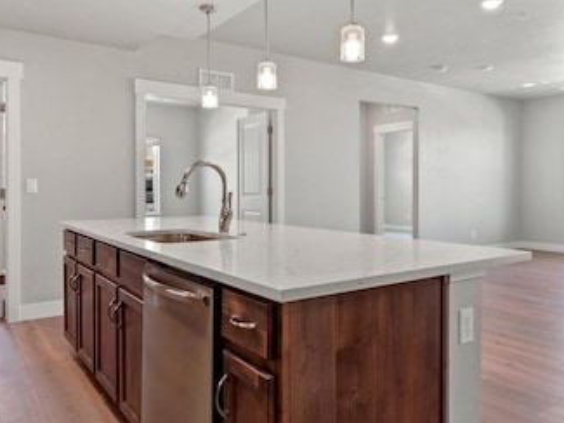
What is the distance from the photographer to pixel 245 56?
5.59 metres

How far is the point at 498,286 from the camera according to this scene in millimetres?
5299

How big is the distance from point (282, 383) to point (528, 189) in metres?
8.69

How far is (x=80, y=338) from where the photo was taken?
10.3ft

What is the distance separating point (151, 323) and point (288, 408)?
800mm

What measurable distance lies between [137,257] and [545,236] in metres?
8.13

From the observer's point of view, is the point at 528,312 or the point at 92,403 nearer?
the point at 92,403

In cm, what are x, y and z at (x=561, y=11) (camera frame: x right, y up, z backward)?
(242, 173, -425)

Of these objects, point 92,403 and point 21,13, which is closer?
point 92,403

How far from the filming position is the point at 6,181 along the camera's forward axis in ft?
14.6

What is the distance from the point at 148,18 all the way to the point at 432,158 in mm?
4801

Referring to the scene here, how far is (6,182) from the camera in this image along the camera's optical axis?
4.44m

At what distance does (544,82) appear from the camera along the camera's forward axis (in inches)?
283

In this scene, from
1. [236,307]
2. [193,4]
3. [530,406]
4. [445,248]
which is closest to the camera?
[236,307]

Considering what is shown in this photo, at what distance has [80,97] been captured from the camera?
15.5ft

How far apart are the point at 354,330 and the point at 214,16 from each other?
3.27m

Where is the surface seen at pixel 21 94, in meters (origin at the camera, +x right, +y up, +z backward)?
(-2.17, 0.99, -4.45)

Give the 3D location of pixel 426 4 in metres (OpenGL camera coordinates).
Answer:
(1.21, 1.73, -4.17)

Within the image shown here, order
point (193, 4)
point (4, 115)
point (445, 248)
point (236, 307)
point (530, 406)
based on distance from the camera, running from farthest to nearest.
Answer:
point (4, 115), point (193, 4), point (530, 406), point (445, 248), point (236, 307)

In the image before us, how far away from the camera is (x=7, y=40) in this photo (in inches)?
173

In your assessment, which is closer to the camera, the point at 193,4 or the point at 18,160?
the point at 193,4

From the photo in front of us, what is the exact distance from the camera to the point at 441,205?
7591 mm

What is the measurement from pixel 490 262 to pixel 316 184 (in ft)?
14.8
